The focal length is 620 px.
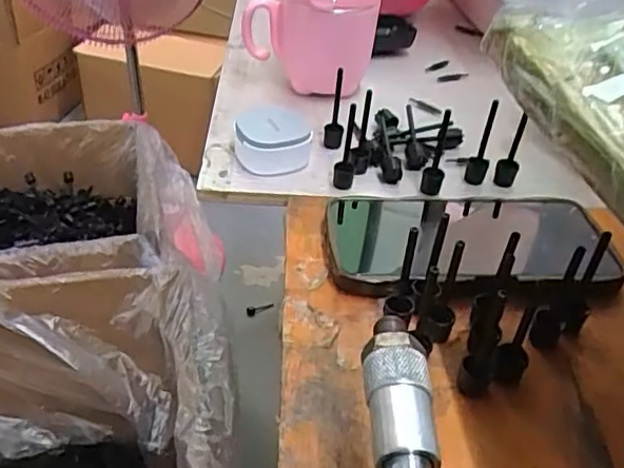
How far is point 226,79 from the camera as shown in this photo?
1.864 feet

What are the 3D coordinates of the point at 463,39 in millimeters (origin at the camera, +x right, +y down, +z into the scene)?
(160, -207, 669)

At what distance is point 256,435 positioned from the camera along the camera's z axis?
1.17 m

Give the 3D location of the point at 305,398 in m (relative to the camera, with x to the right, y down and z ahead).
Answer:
(-0.004, 0.079, 0.300)

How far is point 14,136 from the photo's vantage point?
973 millimetres

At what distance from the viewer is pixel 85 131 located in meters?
0.97

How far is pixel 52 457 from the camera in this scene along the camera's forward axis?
0.82 metres

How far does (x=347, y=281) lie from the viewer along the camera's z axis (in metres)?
0.35

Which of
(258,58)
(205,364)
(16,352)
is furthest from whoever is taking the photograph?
(16,352)

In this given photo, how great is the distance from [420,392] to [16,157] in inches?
37.82

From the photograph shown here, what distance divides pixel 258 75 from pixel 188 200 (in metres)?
0.56

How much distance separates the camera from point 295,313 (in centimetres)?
34.1

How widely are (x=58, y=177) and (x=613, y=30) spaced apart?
0.94 meters

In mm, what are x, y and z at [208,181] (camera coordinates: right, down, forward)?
(-75, -37, 438)

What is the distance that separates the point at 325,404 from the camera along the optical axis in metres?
0.30

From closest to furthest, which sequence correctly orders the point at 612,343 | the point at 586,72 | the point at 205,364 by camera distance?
the point at 586,72 < the point at 612,343 < the point at 205,364

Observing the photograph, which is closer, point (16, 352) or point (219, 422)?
point (219, 422)

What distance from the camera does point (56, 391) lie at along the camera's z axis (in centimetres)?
77.5

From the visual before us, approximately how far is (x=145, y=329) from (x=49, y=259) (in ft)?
0.48

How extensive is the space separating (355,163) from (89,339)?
0.47 m

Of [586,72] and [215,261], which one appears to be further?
[215,261]

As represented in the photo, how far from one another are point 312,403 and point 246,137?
210 millimetres

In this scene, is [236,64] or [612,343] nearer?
[612,343]
